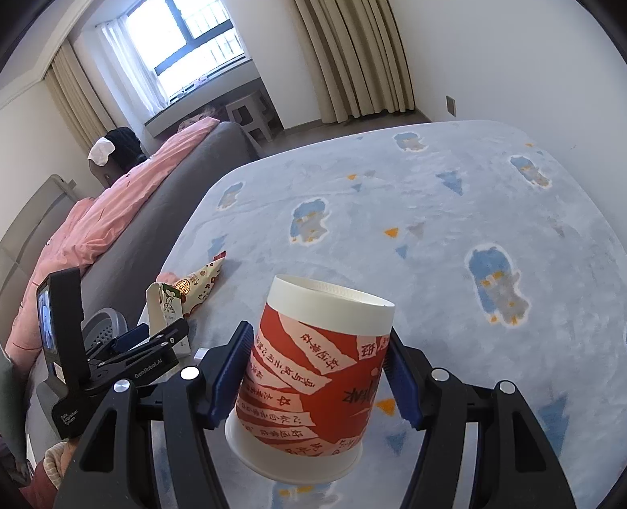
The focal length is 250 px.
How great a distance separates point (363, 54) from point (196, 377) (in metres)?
1.855

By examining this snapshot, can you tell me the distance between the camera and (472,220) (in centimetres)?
22.7

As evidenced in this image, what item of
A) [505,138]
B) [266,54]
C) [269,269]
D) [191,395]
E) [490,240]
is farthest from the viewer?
[266,54]

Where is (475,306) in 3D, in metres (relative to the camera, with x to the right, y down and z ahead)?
(0.135, 0.043, 0.170)

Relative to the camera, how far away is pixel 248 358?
9.7cm

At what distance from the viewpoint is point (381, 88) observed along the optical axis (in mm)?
1398

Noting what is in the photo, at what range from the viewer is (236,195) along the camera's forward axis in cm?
43.4

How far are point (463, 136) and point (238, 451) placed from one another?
49.6 cm

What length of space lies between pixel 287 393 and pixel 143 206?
2.467ft

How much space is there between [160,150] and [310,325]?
1142 millimetres

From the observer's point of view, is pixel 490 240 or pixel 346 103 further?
pixel 346 103

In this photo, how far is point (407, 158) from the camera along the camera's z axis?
0.341 metres

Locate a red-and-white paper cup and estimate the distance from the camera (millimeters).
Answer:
(315,376), 74 millimeters

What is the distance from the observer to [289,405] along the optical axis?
0.241ft

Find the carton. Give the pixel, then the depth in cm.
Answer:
[168,312], 22.8 cm

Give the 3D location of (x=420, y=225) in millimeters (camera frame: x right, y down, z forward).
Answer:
(115, -32, 248)

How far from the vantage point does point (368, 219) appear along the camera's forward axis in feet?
0.920

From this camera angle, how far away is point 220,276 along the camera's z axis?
30.1cm

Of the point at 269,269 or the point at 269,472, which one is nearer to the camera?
the point at 269,472
